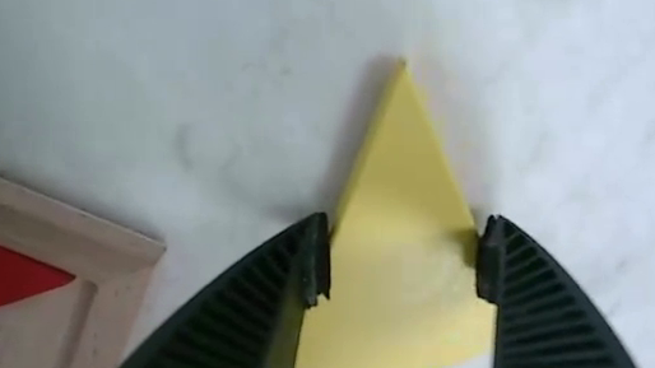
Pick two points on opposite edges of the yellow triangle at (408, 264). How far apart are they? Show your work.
Real span: about 3.3 cm
Edge pixels: (331, 242), (474, 283)
Span in pixels = sqrt((474 - 331)^2 + (283 - 242)^2) = 149 px
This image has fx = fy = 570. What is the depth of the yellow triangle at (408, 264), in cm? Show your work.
Depth = focal length * real span / span in pixels = 570 * 3.3 / 149 = 12.6 cm
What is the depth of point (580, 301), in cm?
9.8
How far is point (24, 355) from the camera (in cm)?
13.6
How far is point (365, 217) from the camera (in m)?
0.119
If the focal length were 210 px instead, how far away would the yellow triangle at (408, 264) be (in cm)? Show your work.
Depth = focal length * real span / span in pixels = 210 * 3.3 / 149 = 4.7 cm
